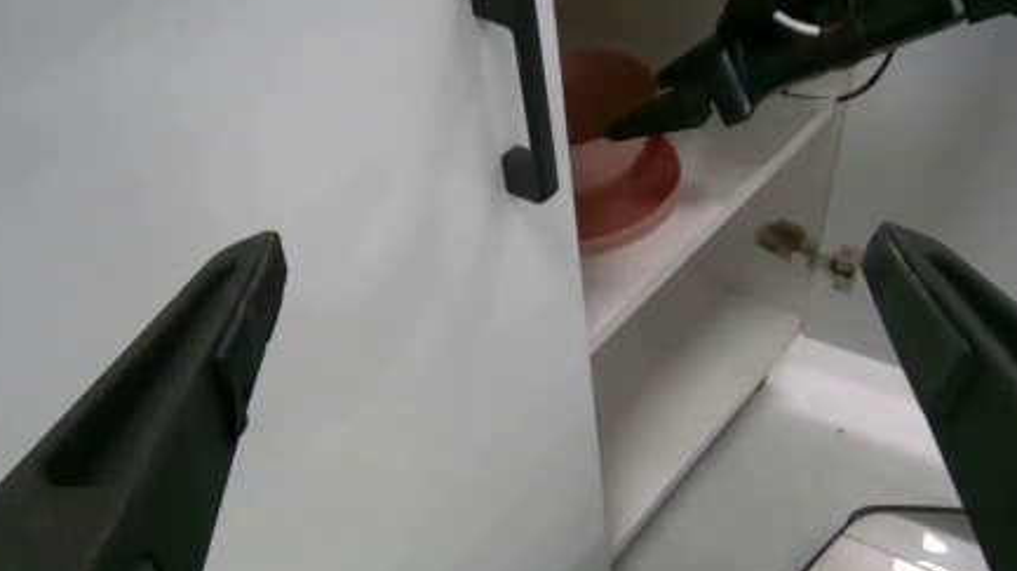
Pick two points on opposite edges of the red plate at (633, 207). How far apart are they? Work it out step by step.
True size: about 4.7 cm
Edges: (613, 182), (651, 230)
Size in the image = sqrt((651 - 613)^2 + (230 - 182)^2) = 61 px
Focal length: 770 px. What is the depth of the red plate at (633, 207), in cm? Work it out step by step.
Distance = focal length * true size / size in the image = 770 * 4.7 / 61 = 59.3 cm
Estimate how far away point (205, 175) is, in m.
0.217
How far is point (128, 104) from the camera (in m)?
0.192
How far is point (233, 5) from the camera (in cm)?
20.4
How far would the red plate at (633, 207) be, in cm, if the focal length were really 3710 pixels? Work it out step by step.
Distance = focal length * true size / size in the image = 3710 * 4.7 / 61 = 285.9 cm
